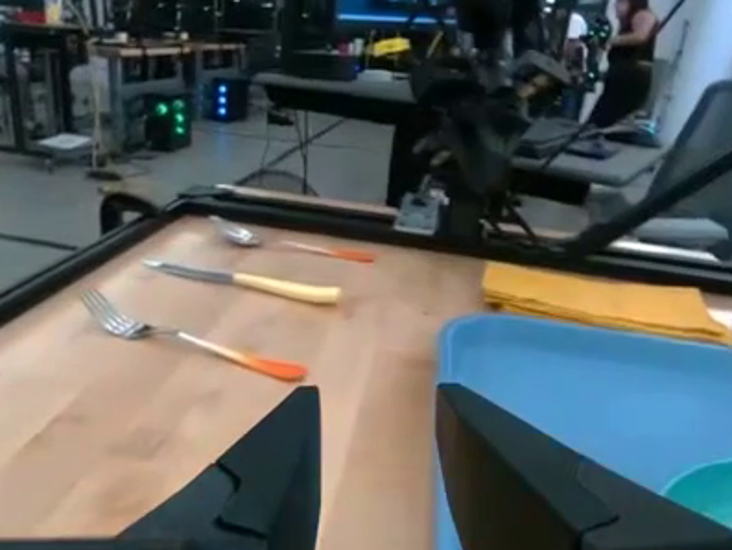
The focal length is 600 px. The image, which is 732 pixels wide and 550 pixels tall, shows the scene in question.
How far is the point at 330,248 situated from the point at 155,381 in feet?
1.14

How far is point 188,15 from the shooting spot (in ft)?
13.59

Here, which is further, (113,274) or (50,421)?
(113,274)

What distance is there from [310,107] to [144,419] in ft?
3.74

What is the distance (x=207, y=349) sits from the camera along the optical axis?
47.8 cm

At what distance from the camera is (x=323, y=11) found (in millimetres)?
1312

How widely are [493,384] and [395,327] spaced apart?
0.376 feet

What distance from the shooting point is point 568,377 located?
50.5cm

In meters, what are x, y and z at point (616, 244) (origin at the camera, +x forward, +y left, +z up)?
(0.811, -0.326, 0.039)

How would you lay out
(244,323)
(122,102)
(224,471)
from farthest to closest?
1. (122,102)
2. (244,323)
3. (224,471)

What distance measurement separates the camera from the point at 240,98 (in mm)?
4831

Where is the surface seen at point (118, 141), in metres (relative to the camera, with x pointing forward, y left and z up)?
(4.125, 1.752, 0.946)

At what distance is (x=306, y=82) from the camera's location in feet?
4.56

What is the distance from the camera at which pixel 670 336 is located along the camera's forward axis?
0.61 meters

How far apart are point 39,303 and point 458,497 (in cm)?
52.8

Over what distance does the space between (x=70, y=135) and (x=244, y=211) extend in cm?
402.7

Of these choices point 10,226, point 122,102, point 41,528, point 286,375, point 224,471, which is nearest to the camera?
point 224,471

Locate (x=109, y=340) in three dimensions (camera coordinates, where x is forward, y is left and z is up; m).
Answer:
(0.472, 0.211, -0.054)

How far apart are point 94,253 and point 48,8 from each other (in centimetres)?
392.9

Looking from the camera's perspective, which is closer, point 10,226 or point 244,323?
point 244,323

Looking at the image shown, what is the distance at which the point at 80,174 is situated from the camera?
4120 mm

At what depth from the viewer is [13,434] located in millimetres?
352

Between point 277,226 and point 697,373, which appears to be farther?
point 277,226
